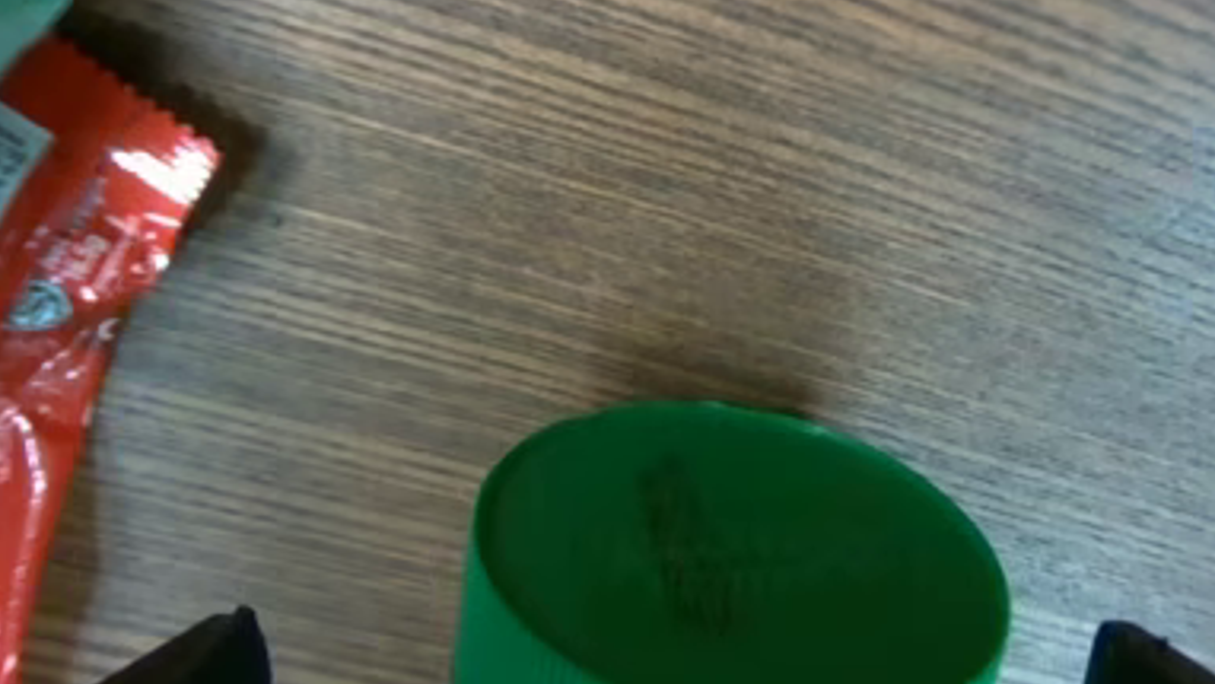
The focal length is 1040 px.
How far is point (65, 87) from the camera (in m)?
0.127
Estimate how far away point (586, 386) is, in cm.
15.6
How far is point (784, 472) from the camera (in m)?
0.137
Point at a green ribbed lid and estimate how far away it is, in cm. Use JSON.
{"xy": [736, 612], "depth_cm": 11.1}
